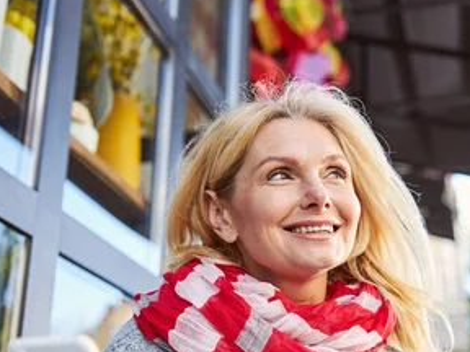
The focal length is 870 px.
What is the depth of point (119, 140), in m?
2.936
